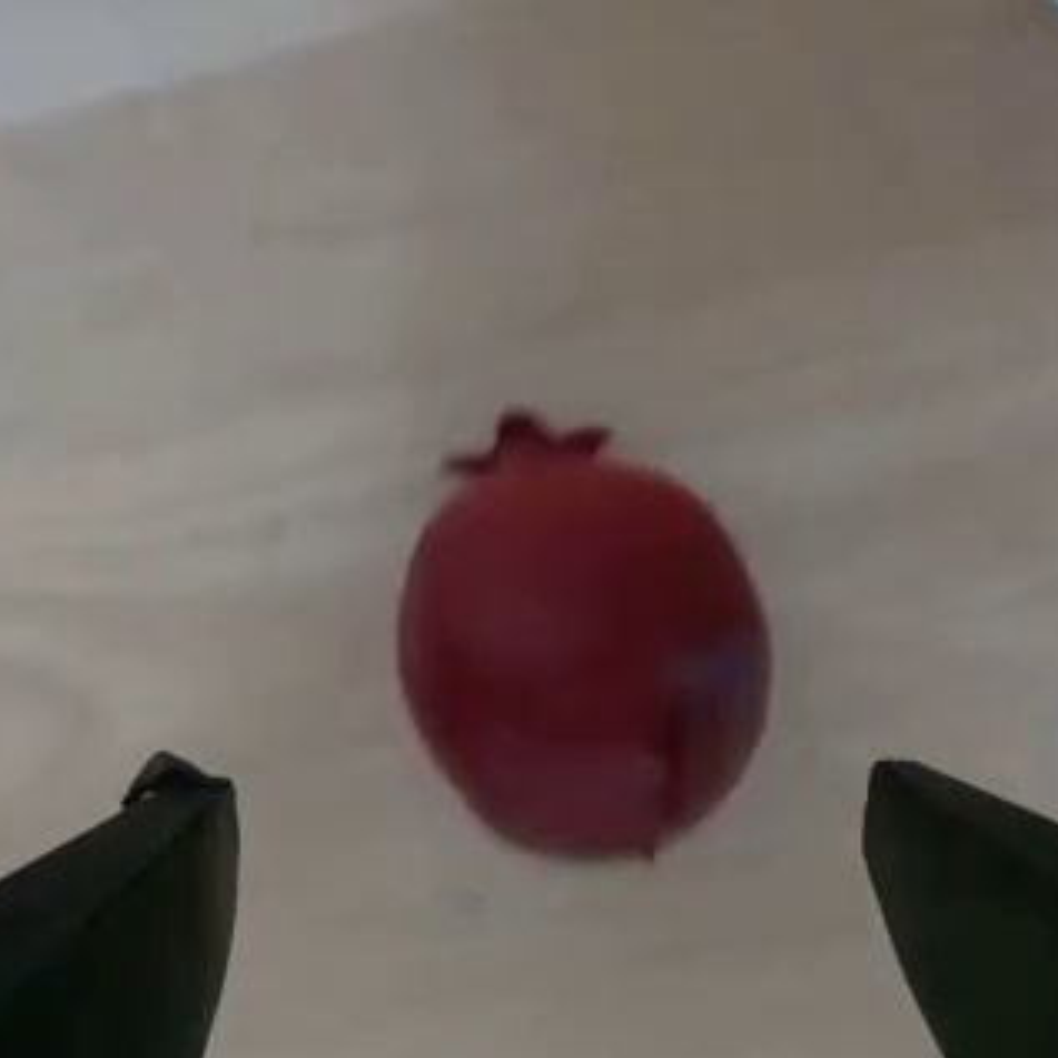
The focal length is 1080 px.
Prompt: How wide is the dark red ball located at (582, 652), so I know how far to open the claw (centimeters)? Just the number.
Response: 4.6

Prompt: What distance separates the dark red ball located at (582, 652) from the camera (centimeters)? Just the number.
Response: 12.0

